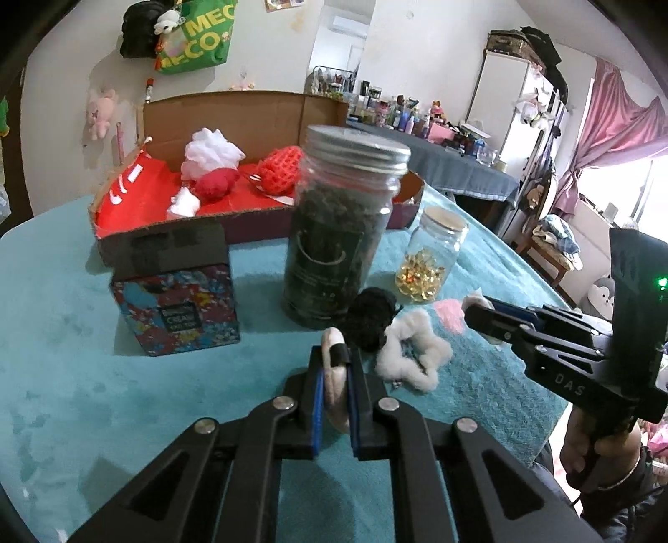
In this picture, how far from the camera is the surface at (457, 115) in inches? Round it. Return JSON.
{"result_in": 58}
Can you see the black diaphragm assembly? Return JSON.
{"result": false}
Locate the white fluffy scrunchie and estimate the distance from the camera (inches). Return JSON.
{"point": [411, 355], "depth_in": 7}
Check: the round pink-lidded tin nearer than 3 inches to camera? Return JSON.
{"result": null}
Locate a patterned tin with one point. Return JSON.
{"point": [177, 305]}
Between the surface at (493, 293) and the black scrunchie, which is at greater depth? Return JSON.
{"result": "surface at (493, 293)"}
